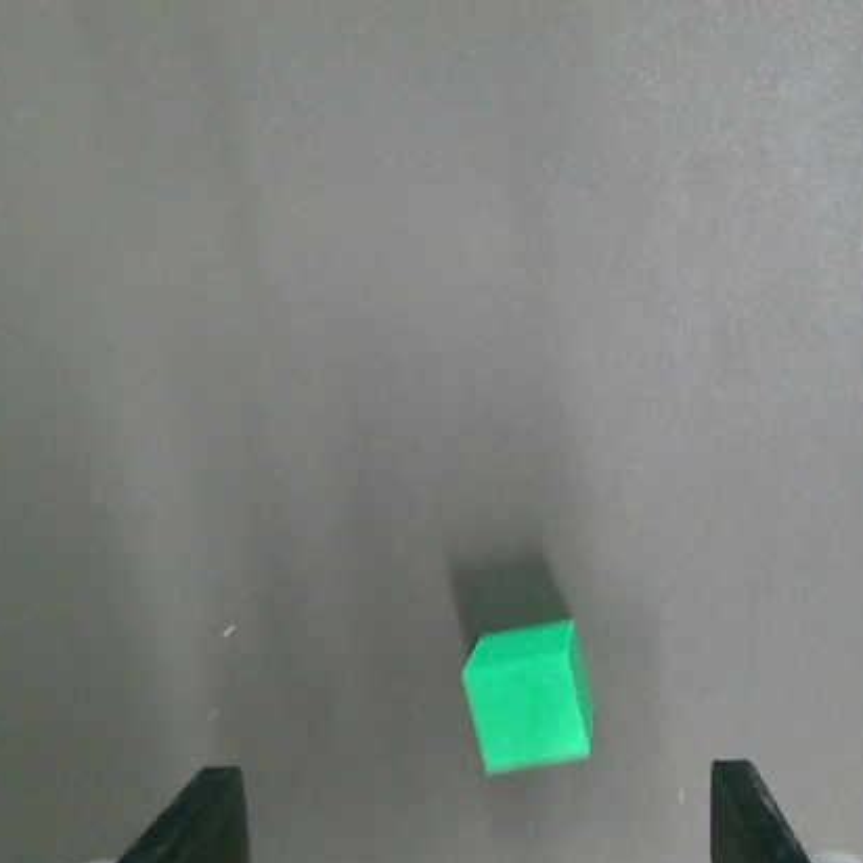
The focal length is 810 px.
Exercise: find the lateral displacement from the fingertips to the green cube at pixel x=526, y=698. [centimeters] Answer: Right: 0.8 centimetres
How far ahead of your fingertips is the green cube at pixel x=526, y=698, counting only the way the gripper faces? [centimeters] Answer: 9.5 centimetres
